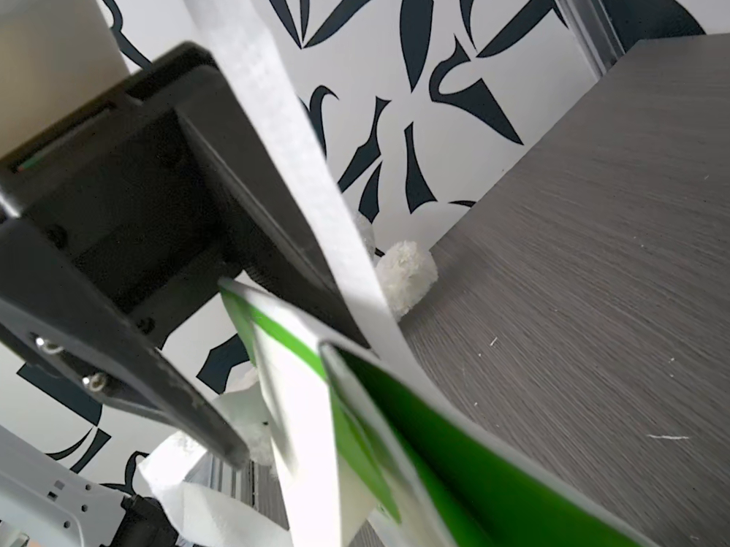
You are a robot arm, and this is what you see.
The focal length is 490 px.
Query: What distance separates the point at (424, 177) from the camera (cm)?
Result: 74.7 centimeters
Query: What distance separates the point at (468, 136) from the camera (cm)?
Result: 74.1 centimeters
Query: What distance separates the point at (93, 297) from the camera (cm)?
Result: 12.0 centimeters
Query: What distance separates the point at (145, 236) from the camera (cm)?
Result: 15.4 centimeters
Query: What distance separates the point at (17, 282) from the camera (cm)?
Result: 11.7 centimeters
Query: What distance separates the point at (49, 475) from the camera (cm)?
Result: 41.6 centimeters
